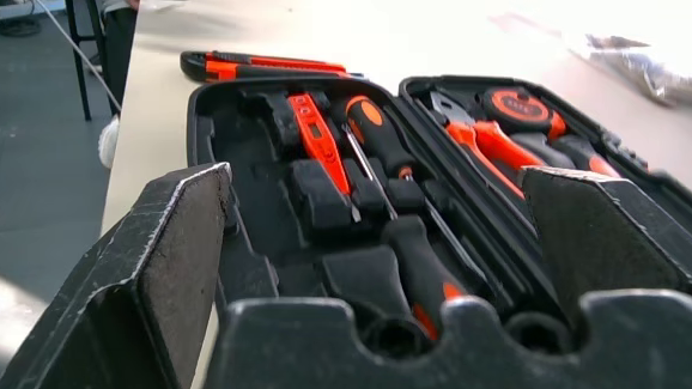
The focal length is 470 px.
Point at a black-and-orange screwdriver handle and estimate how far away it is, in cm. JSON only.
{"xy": [370, 125], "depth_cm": 30.8}
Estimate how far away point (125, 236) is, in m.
0.06
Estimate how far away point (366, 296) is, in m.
0.20
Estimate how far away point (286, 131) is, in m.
0.29
